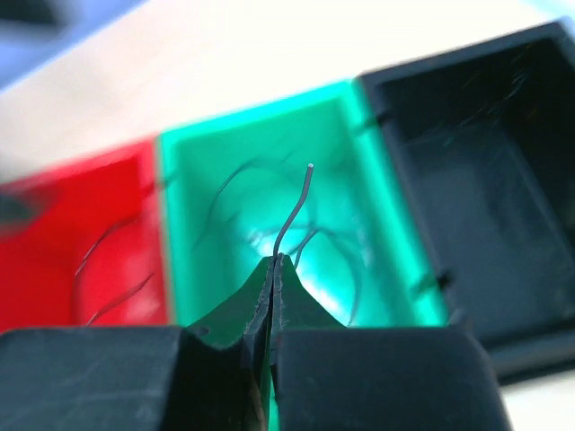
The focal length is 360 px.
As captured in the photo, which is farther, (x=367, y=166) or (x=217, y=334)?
(x=367, y=166)

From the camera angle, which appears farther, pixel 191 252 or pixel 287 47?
pixel 287 47

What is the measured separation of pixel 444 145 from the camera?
10.41 inches

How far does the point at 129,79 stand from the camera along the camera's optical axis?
0.34m

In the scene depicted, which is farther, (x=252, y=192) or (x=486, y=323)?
(x=252, y=192)

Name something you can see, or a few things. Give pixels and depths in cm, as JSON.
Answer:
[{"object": "red bin", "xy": [54, 242], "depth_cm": 26.1}]

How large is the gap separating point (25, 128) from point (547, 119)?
43.8cm

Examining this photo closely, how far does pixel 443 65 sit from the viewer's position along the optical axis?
20.1cm

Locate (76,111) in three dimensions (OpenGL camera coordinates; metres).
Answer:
(-0.206, 0.103, -0.340)

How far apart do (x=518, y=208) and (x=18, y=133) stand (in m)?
0.44

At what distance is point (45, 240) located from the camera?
0.25 m

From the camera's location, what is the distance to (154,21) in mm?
367

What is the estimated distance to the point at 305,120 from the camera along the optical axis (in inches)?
8.63

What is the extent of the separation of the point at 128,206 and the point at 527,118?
0.29 metres

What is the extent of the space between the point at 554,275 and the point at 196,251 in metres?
0.22

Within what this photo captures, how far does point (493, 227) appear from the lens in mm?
239

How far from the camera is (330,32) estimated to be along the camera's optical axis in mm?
324

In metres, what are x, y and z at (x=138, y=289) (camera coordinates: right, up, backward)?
(-0.113, -0.054, -0.265)
